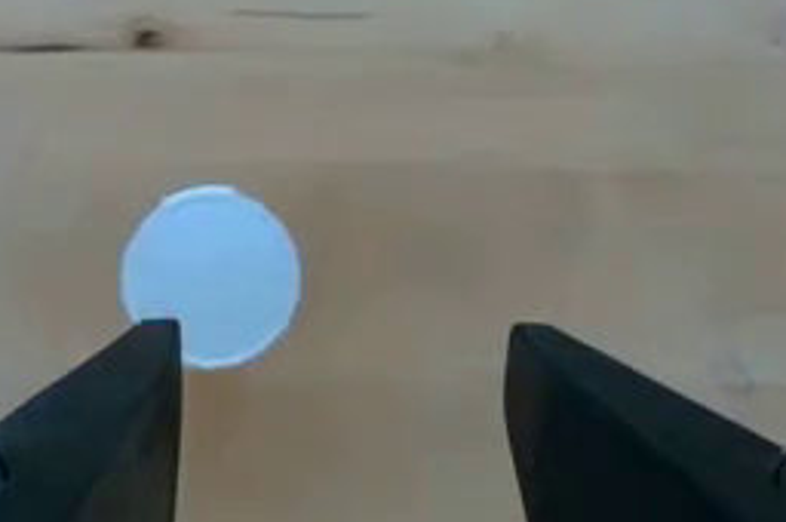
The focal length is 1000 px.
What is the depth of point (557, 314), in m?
0.22
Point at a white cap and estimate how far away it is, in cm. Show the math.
Location: (213, 253)
Edge pixels: (144, 219), (284, 330)
Apparent size = sqrt((284 - 144)^2 + (330 - 219)^2) = 179 px
True size ≈ 2.8 cm
Depth = focal length * true size / apparent size = 1000 * 2.8 / 179 = 15.6 cm
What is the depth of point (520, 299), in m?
0.22
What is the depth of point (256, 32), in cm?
22.4
